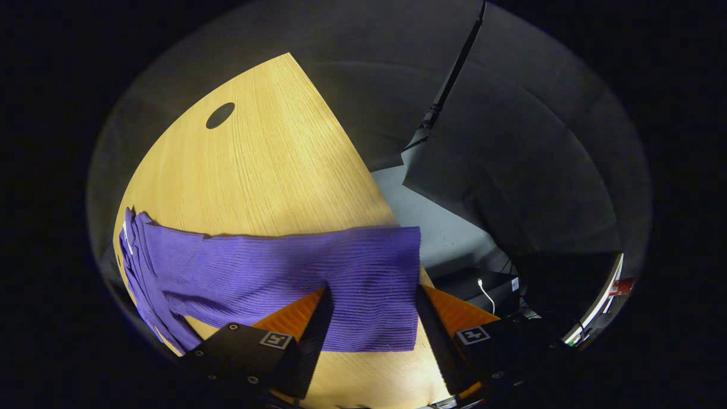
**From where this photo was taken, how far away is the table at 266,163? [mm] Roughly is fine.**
155 mm

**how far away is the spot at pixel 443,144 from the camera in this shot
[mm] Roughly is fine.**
644 mm

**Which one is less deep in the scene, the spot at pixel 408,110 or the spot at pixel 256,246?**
the spot at pixel 256,246

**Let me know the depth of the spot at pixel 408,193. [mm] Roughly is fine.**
997 mm

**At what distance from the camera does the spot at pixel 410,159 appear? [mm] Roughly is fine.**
1035 mm

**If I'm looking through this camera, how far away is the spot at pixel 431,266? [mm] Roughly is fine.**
849 mm

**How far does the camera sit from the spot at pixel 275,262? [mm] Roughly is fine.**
138 mm

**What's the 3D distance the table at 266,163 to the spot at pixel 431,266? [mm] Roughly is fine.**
899 mm

